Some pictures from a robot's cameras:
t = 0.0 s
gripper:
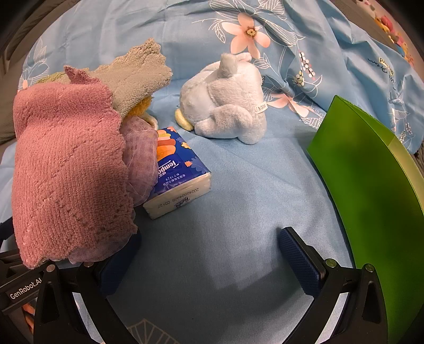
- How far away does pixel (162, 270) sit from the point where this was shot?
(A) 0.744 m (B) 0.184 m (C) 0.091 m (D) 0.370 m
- C
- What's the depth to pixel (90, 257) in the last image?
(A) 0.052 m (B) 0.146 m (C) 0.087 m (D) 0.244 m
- A
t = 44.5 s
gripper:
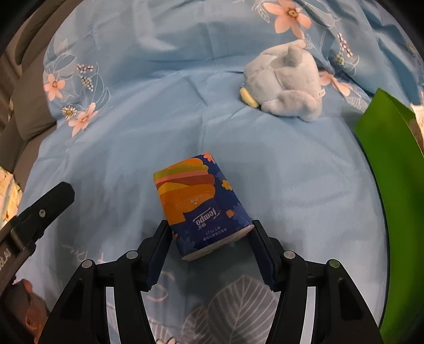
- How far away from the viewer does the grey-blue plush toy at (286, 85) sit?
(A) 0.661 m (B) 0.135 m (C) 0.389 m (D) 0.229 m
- B
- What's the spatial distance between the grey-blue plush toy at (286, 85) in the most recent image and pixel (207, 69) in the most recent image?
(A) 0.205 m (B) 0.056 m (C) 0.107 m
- A
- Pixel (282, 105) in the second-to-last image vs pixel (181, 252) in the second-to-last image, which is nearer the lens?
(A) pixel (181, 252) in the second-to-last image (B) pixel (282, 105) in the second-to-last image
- A
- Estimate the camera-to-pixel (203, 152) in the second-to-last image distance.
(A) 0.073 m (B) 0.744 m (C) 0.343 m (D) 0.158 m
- D
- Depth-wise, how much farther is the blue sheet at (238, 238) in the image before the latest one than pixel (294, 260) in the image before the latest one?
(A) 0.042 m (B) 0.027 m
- B
